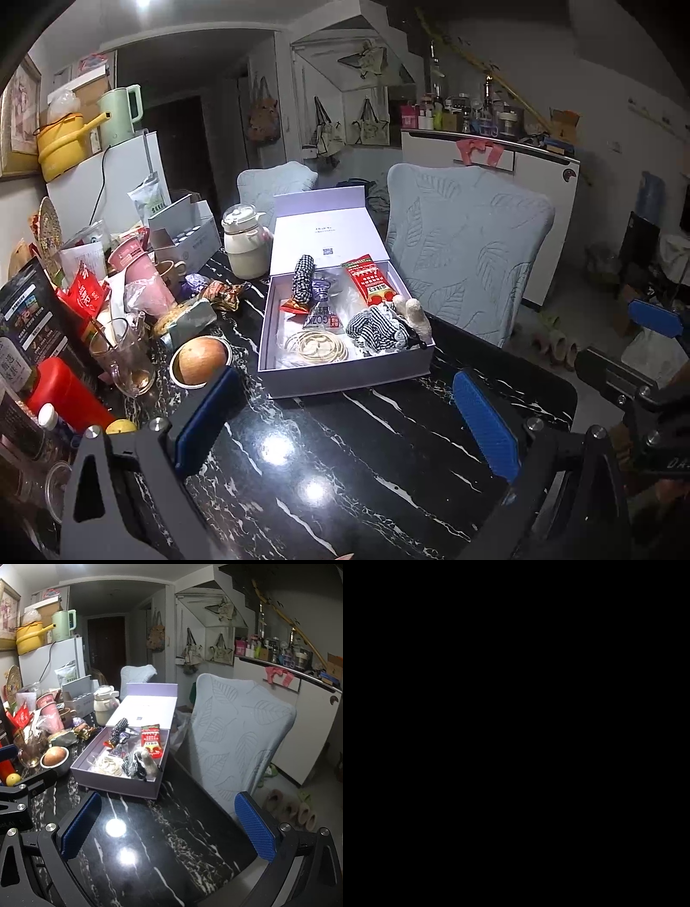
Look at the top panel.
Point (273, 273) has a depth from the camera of 47 centimetres.
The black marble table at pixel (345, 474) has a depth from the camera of 24 centimetres.
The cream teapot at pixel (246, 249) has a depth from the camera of 52 centimetres.
